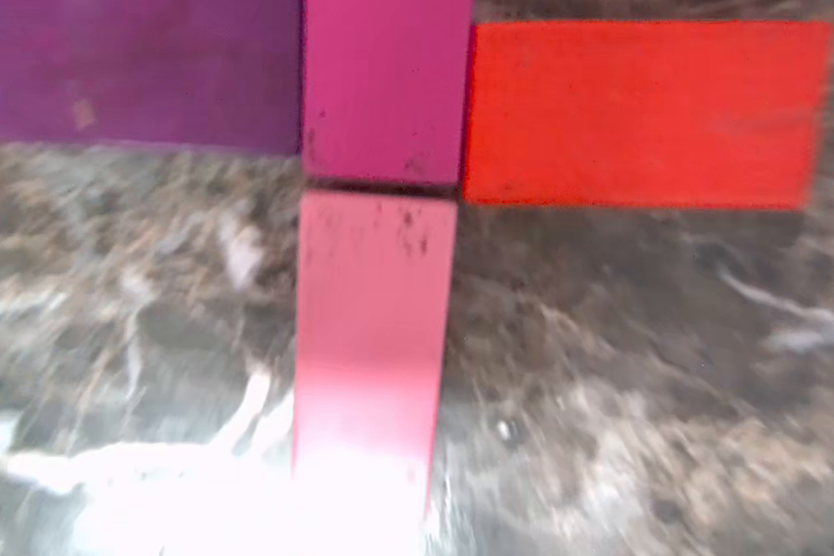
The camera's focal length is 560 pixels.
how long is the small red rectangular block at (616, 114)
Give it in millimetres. 59 mm
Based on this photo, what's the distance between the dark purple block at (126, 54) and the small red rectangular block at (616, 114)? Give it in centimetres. 8.7 cm
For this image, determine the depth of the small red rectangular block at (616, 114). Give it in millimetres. 98 mm
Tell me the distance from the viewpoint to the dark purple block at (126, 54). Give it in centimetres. 10.1 cm
